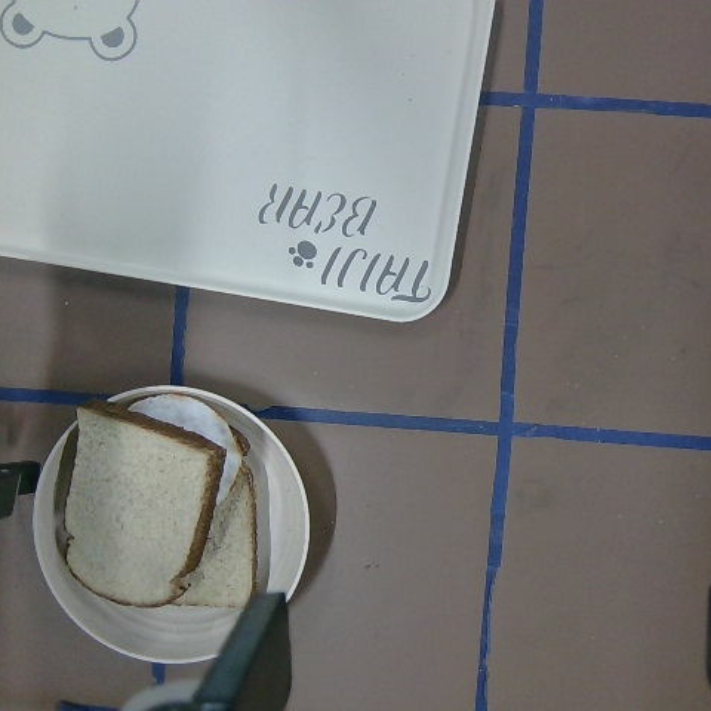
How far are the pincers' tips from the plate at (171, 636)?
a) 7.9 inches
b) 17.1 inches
b

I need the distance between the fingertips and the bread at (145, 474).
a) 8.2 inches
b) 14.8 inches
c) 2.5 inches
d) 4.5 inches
b

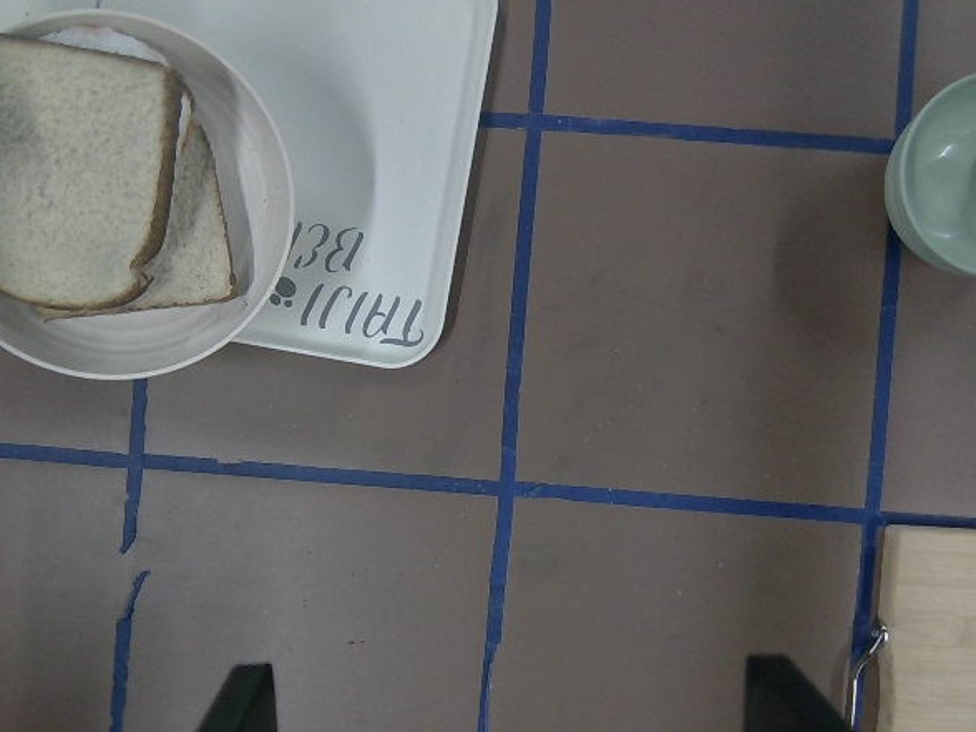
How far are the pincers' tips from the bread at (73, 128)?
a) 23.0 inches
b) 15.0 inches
b

